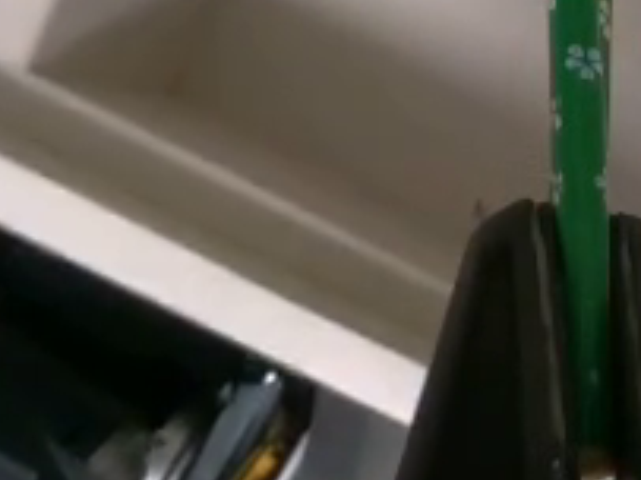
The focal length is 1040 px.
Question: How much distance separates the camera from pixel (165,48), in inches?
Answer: 16.5 in or so.

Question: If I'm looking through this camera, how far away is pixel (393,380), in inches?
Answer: It's roughly 10.3 in from the lens.

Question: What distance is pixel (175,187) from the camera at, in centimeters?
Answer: Its depth is about 30.2 cm.

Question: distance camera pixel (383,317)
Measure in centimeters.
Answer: About 28.9 cm.

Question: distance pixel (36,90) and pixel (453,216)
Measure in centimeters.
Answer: Roughly 18.4 cm in a straight line.

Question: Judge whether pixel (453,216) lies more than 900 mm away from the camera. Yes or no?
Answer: no

